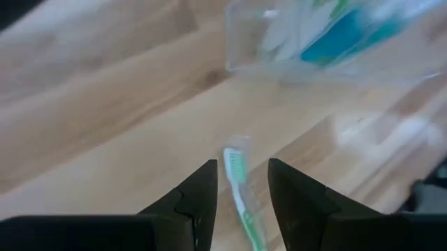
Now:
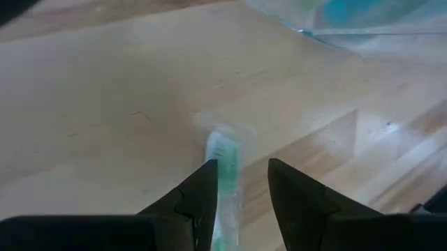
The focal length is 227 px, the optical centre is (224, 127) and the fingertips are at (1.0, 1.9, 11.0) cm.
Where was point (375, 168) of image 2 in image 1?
[361, 153]
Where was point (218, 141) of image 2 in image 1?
[230, 153]
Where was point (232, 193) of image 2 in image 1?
[248, 183]
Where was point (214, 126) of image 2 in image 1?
[226, 143]
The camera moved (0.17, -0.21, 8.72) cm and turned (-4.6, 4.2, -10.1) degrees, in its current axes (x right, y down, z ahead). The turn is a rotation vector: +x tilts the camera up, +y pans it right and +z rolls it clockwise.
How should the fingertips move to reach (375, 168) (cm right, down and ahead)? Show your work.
In image 1: (361, 153)
Lens distortion: small
Corrected for the turn = (361, 153) rotated by (4.6, -4.2, 10.1) degrees = (333, 155)
Disparity in x = 333 − 375 = -42 px
Pixels from centre = 333 − 224 = 109 px
Depth = (focal length × move right − pixels from centre × move ahead) / disparity = (227 × 0.17 − 109 × 8.72) / (-42) = (38.59 − 950.48) / (-42) = -911.89 / (-42) = 21.7 cm
Right of the camera ≈ 14.6 cm
Down from the camera ≈ 3.9 cm
From the fingertips = (right, down, depth) − fingertips = (14.6, 3.9, 21.7) − (1.0, 1.9, 11.0) = (13.6, 2.0, 10.7) cm
Is that point where the fingertips would close? no
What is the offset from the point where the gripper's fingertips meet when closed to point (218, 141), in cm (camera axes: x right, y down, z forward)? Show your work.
In image 1: (230, 153)
Lens distortion: small
Corrected for the turn = (230, 153) rotated by (4.6, -4.2, 10.1) degrees = (210, 134)
Disparity in x = 210 − 218 = -8 px, too small to triangulate
Depth ≈ 11.7 cm
Right of the camera = (x − centre x) × depth / focal length = (218 − 224) × 11.7 / 227 = -0.3 cm
Down from the camera = (y − centre y) × depth / focal length = (141 − 127) × 11.7 / 227 = 0.7 cm
From the fingertips = (right, down, depth) − fingertips = (-0.3, 0.7, 11.7) − (1.0, 1.9, 11.0) = (-1.3, -1.2, 0.7) cm
Is that point where the fingertips would close? maybe
